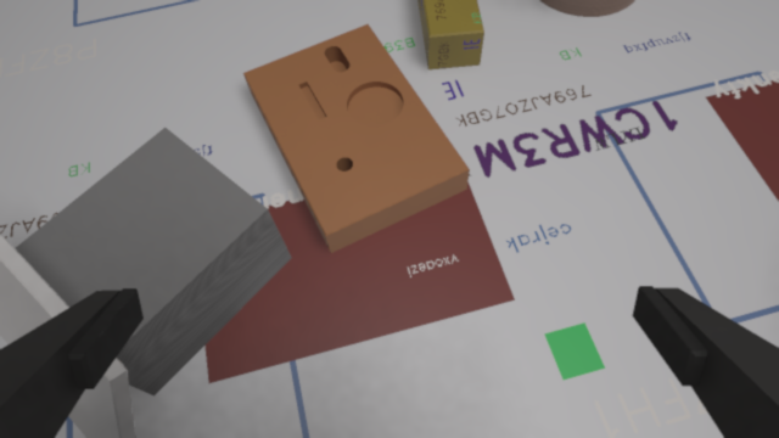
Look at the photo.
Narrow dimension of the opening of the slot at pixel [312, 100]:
0.004 metres
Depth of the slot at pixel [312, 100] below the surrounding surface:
0.003 metres
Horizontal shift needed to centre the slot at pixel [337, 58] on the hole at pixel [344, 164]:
0.060 metres
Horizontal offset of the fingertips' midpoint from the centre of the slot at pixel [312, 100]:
0.139 metres
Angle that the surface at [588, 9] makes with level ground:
80 degrees
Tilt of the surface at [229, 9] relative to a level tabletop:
0 degrees
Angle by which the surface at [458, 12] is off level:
0 degrees
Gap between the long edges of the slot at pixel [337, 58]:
0.008 metres
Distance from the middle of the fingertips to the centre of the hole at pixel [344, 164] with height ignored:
0.101 metres
